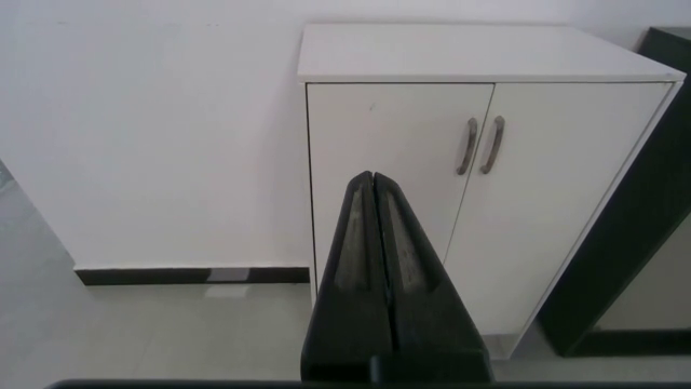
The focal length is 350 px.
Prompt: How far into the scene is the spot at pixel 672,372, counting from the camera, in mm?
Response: 908 mm.

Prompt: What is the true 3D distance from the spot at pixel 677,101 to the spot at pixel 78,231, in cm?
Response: 135.8 cm.

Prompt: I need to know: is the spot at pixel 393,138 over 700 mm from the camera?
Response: No.

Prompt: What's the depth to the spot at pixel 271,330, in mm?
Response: 956 mm.

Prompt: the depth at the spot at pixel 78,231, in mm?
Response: 915 mm.

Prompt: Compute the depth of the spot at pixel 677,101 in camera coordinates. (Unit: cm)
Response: 60.8 cm.

